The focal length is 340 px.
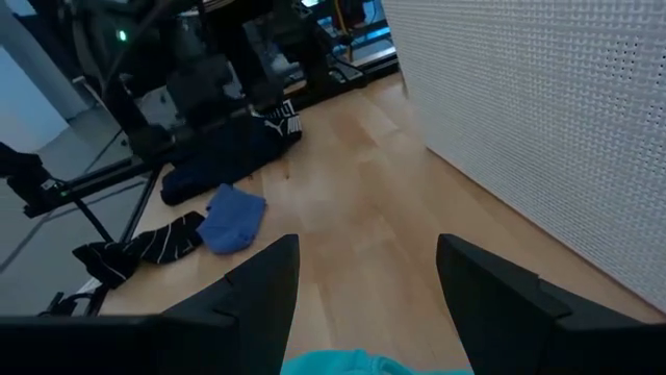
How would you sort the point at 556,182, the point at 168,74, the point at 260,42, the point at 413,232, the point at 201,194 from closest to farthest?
the point at 556,182 → the point at 413,232 → the point at 168,74 → the point at 201,194 → the point at 260,42

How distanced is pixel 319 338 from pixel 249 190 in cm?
29.0

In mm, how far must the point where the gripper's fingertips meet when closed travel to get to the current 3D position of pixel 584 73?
167

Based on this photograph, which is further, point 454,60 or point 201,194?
point 201,194

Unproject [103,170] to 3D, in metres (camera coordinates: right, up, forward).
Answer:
(-0.511, 0.044, 0.740)

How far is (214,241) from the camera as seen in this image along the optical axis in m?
0.414

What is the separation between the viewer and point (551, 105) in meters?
0.215

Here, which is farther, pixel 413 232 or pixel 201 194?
pixel 201 194

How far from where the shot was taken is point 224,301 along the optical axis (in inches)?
2.47

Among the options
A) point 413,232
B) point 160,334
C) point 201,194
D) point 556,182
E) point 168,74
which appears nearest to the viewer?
point 160,334

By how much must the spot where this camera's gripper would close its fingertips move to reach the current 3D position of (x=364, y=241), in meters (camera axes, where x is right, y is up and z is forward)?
(0.020, -0.034, 0.240)

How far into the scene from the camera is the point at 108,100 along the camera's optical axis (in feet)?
2.086

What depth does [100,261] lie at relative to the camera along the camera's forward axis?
15.92 inches

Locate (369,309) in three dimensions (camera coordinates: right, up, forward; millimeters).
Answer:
(29, -100, 284)

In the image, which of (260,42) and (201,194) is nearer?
(201,194)

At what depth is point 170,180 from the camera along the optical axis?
573 mm

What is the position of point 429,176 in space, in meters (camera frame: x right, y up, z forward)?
(0.112, 0.016, 0.401)

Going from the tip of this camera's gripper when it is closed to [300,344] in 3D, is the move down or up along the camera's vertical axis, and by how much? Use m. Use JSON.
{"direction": "down", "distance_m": 0.109}

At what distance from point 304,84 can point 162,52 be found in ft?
1.249

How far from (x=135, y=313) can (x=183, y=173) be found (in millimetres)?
260

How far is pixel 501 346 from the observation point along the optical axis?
71 millimetres

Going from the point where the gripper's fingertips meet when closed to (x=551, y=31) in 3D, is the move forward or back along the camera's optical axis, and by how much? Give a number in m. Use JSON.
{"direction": "forward", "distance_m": 0.079}

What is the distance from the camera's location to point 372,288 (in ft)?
0.986

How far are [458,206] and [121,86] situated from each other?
63.6 cm

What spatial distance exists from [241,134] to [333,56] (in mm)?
340

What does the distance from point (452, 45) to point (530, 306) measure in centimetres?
26.7

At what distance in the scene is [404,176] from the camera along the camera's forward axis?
0.416 m
